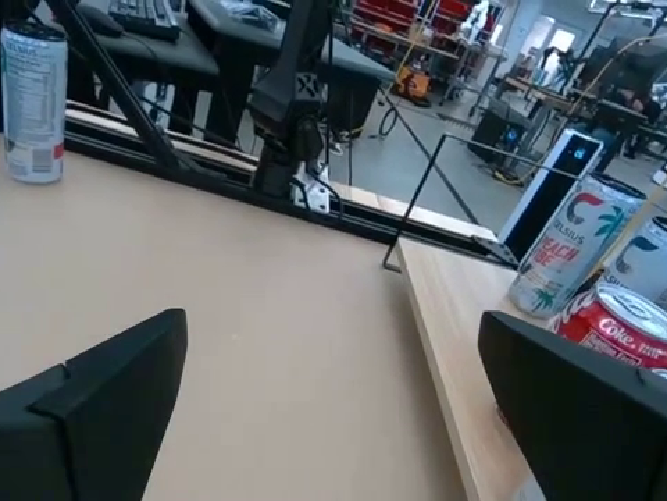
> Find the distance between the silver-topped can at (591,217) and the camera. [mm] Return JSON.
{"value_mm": 432}
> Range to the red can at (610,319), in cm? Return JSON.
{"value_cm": 27.4}
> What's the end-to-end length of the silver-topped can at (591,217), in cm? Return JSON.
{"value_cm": 15.8}
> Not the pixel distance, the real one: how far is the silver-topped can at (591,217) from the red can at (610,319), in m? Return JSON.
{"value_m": 0.197}
